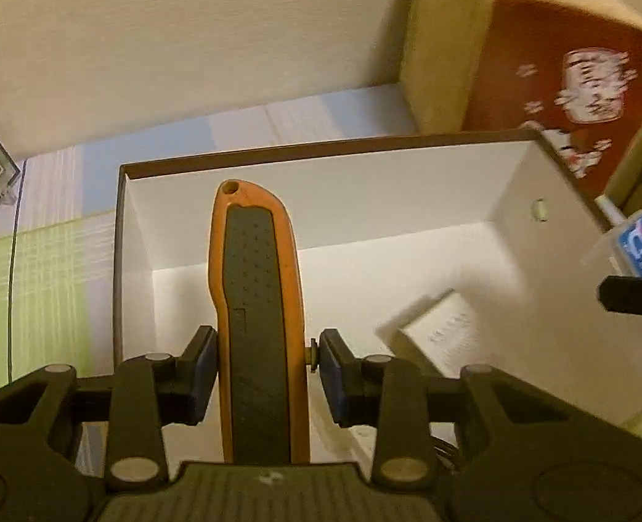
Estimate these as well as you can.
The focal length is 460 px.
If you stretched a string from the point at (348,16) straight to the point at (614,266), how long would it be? That's roughly 0.421m.
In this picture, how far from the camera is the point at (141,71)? Approximately 0.431m.
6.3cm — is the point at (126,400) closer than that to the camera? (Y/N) N
